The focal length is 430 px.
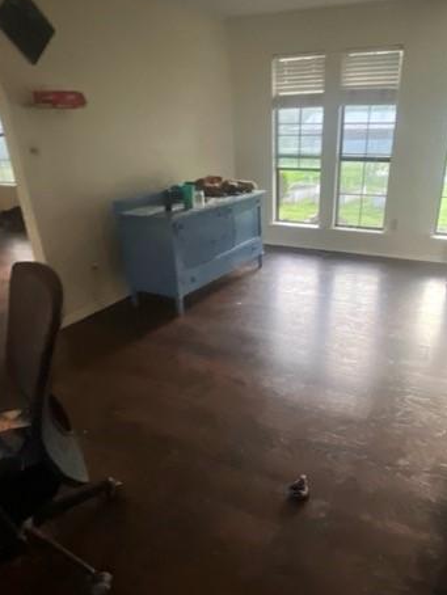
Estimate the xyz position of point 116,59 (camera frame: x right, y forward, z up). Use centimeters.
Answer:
(-85, 373, 191)

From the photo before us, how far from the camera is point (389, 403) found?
2.32 meters

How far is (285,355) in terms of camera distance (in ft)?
9.40

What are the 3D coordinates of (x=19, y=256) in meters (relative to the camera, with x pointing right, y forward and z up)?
(-2.43, 5.46, 0.47)

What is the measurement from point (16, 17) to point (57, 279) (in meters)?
2.60

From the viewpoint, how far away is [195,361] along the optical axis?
287 centimetres

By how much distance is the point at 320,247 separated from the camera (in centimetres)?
523

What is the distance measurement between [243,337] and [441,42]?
3340 millimetres

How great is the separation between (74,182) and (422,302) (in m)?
2.99

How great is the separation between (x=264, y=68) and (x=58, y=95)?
2.65 m

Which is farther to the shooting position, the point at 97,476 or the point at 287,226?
the point at 287,226

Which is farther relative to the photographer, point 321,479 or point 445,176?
point 445,176

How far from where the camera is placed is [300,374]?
2.64 meters

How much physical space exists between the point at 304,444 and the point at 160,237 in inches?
80.1

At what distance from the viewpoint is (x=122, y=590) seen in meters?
1.45

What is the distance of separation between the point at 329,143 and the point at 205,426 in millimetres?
3707

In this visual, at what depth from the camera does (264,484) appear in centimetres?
184

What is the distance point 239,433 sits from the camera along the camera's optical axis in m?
2.17

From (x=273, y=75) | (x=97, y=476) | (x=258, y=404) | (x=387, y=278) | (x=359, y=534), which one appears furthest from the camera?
(x=273, y=75)

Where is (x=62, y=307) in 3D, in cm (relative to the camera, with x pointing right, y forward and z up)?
(-43, 120, -3)

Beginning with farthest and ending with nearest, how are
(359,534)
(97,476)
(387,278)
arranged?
(387,278) → (97,476) → (359,534)

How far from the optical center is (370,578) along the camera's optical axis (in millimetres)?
1407

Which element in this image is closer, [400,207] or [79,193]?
[79,193]
